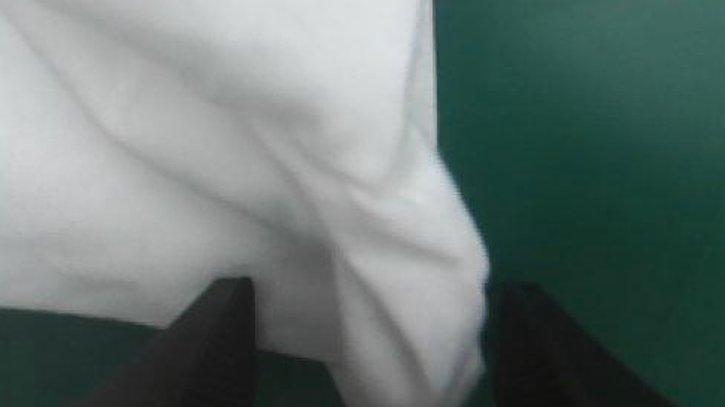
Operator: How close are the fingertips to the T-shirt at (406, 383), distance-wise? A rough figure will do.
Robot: 1 cm
